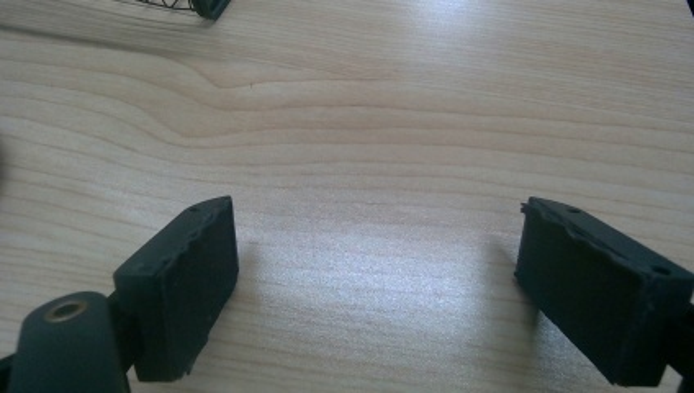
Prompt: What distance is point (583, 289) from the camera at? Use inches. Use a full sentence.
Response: Point (583, 289) sits 2.8 inches from the camera.

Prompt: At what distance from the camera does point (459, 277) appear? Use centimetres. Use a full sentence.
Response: In camera coordinates, point (459, 277) has a depth of 10.4 centimetres.

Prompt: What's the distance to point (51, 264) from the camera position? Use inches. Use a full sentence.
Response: The distance from the camera to point (51, 264) is 4.1 inches.

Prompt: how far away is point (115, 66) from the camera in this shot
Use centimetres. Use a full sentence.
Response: Point (115, 66) is at a depth of 14.4 centimetres.

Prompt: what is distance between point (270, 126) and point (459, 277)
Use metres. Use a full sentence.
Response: The direct distance between point (270, 126) and point (459, 277) works out to 0.082 metres.

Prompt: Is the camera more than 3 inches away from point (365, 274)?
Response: Yep.

